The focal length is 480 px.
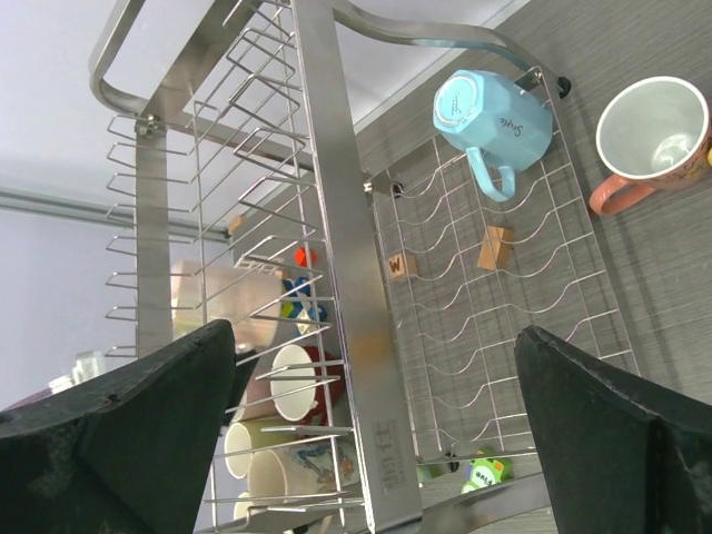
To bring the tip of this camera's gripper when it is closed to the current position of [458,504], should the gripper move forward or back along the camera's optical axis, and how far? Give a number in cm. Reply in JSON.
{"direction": "forward", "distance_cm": 11.8}

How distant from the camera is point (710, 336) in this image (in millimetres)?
406

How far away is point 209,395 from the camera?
0.128 meters

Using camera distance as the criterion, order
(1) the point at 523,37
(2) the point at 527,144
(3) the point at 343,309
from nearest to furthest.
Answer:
(3) the point at 343,309, (2) the point at 527,144, (1) the point at 523,37

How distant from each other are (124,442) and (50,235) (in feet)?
3.187

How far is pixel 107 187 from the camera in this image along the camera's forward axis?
92.7 centimetres

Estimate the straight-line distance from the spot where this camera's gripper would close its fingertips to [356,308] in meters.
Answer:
0.068

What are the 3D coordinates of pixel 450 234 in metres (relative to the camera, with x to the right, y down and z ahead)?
(0.126, -0.043, 0.633)

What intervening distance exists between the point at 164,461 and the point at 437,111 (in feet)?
1.379

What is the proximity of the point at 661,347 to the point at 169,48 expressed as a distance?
65.9 cm

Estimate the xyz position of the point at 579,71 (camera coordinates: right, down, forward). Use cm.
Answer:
(25.0, -21.8, 52.3)

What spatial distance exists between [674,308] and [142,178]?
1.650ft

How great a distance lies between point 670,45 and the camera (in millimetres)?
456

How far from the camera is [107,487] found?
82 millimetres

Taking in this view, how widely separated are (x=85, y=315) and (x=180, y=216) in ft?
0.891

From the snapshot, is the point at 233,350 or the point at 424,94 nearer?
the point at 233,350

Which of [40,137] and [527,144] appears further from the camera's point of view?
[40,137]

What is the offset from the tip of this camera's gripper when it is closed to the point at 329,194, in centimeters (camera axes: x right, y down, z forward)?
(-1.8, -5.5, 8.3)

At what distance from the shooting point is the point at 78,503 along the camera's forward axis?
7.5cm

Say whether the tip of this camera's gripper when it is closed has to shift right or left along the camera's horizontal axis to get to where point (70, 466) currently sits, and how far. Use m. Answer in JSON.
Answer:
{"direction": "left", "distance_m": 0.048}

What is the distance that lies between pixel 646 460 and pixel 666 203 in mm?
457

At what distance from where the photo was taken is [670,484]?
6.7cm

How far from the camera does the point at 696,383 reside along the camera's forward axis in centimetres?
40.8

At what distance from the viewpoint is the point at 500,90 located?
43.1 centimetres

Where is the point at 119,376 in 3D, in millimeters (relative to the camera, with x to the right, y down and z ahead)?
(-48, 22, 101)

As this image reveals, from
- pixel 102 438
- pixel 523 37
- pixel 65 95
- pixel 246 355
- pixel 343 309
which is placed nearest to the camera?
pixel 102 438

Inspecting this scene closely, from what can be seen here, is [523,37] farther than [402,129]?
No
